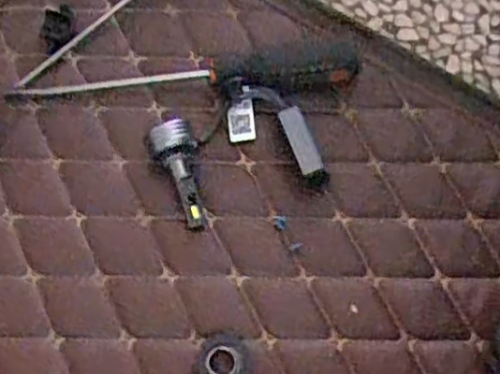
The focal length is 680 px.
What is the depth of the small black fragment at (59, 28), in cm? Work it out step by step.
Edges: (52, 7), (52, 53)
Real size ≈ 3.4 cm
Size in pixels = 53 − 7 = 46 px
Depth = focal length × real size / size in pixels = 680 × 3.4 / 46 = 50.3 cm
